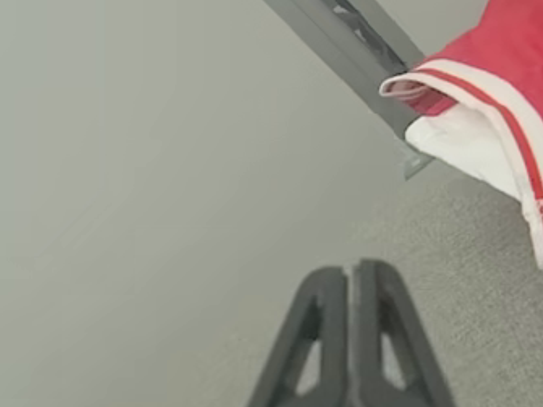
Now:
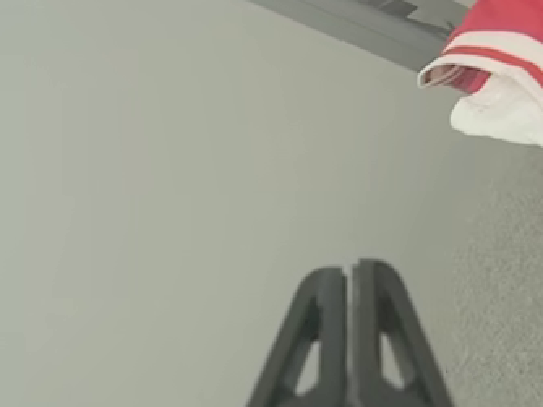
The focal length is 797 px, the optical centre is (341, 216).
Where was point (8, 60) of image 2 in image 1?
out of view
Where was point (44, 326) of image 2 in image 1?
out of view
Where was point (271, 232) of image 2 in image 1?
[156, 184]
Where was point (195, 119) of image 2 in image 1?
[123, 46]
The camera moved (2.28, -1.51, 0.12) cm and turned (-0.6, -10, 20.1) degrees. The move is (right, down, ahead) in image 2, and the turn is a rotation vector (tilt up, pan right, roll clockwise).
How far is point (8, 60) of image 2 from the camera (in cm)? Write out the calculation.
Same point in image 1: out of view, so can't triangulate
Depth by eye: about 69.7 cm
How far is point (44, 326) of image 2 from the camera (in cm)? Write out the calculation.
Same point in image 1: out of view, so can't triangulate
Depth by eye: about 82.0 cm
